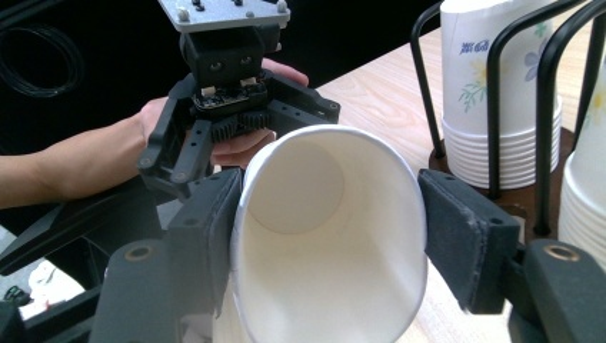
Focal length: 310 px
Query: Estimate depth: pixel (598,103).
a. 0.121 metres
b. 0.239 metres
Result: a
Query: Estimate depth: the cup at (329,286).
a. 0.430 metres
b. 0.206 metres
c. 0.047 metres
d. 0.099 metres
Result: d
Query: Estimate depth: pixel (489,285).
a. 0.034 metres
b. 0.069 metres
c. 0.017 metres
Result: b
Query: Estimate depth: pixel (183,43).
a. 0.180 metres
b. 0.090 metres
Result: a
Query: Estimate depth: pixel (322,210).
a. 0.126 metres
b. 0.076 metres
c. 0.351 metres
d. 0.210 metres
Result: a
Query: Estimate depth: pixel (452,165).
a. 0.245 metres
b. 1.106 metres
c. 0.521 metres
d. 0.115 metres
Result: a
